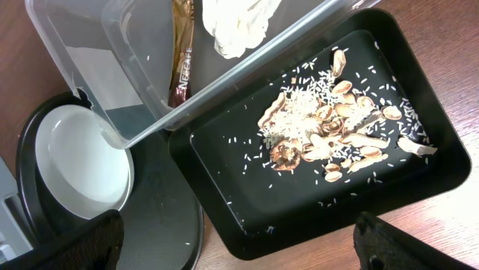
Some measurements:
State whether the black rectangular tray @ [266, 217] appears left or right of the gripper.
Right
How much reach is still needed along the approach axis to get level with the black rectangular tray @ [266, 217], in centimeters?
Approx. 18.0 centimeters
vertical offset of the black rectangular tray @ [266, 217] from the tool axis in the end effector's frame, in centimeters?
16.6 centimeters down
